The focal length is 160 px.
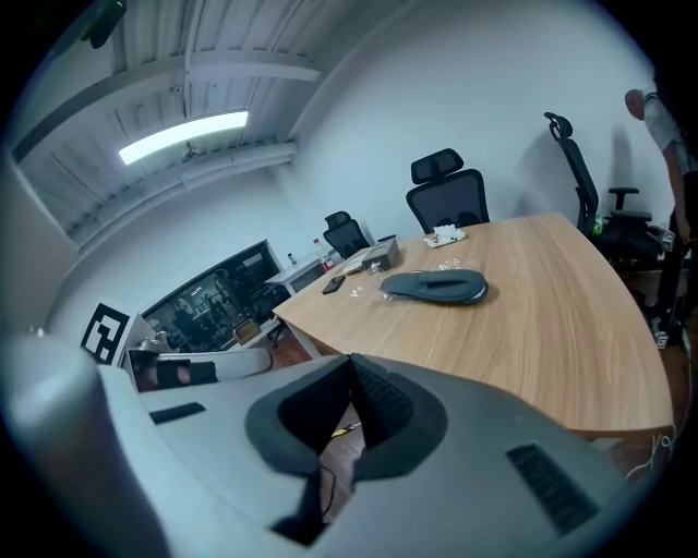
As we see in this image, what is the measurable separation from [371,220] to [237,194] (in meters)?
2.24

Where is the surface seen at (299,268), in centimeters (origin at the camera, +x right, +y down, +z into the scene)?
(-61.9, -9.8, 201.6)

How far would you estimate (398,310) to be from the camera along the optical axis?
0.39 metres

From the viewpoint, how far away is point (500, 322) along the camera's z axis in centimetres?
21.5

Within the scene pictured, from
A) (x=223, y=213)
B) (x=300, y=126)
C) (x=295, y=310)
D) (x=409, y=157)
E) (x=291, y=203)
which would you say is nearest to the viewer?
(x=295, y=310)

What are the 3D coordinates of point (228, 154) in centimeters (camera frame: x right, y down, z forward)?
(-161.9, -164.9, 162.0)

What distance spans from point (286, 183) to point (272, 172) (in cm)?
47.9

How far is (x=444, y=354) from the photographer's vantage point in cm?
22.6

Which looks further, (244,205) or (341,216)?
(244,205)

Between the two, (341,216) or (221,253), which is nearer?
(341,216)

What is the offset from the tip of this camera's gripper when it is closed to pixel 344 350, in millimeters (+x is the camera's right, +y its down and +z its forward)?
(-3, 110, 239)

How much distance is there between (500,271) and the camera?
0.32 m

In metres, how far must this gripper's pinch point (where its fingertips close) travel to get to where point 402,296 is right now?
0.36

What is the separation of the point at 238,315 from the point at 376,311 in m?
2.78

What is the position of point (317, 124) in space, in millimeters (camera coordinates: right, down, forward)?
(-409, -2014, 1711)

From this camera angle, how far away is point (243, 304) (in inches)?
78.41

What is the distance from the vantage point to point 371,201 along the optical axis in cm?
188.4

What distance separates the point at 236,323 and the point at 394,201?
293.8cm

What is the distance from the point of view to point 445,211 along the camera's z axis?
972 millimetres

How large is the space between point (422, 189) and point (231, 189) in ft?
9.33

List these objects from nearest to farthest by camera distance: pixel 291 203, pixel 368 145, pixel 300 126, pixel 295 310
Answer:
pixel 295 310 → pixel 368 145 → pixel 300 126 → pixel 291 203

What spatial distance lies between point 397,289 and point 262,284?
2733 millimetres

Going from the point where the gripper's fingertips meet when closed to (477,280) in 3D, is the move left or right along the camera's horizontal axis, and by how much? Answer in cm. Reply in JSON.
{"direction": "right", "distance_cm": 26.8}

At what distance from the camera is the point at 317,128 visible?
1.74 m

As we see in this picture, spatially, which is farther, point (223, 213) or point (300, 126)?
point (223, 213)

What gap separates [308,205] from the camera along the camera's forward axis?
2.66 meters

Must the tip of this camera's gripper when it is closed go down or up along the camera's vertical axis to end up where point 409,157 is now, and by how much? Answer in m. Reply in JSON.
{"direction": "up", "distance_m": 1.188}
